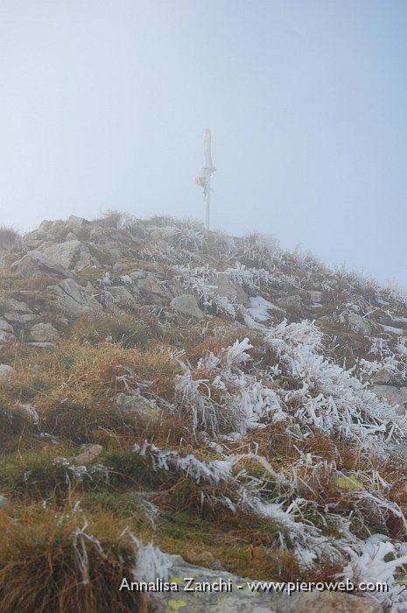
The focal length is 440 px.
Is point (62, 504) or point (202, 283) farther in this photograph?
point (202, 283)

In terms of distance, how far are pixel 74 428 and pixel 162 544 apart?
181cm

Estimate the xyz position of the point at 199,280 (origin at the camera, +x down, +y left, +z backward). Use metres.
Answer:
(-0.65, 0.09, -10.95)

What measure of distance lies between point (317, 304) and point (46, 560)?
11.7m

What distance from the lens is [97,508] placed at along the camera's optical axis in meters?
2.79

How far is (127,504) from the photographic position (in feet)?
10.3

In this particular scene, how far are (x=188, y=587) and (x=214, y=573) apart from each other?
261 mm

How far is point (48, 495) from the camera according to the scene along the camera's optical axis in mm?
3131

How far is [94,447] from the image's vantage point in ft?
12.6

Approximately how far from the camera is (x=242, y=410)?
16.9 ft

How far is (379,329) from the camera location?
1177 cm

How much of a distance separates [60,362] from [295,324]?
5301 millimetres

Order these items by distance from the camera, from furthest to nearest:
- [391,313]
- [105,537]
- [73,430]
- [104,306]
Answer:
1. [391,313]
2. [104,306]
3. [73,430]
4. [105,537]

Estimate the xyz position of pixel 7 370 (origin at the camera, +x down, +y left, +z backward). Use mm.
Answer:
(782, 2384, -5324)

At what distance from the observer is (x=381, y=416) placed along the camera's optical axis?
6.57m

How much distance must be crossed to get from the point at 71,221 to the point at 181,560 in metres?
14.0

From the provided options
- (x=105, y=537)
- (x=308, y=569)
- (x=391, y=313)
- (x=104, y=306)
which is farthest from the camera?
(x=391, y=313)

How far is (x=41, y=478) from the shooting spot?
10.9 feet

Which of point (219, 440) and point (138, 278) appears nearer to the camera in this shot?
point (219, 440)

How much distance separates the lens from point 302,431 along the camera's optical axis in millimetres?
5273

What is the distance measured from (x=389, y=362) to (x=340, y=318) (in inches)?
103

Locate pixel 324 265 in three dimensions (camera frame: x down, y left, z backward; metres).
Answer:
(-1.61, -4.78, -17.31)

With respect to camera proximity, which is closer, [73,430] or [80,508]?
[80,508]
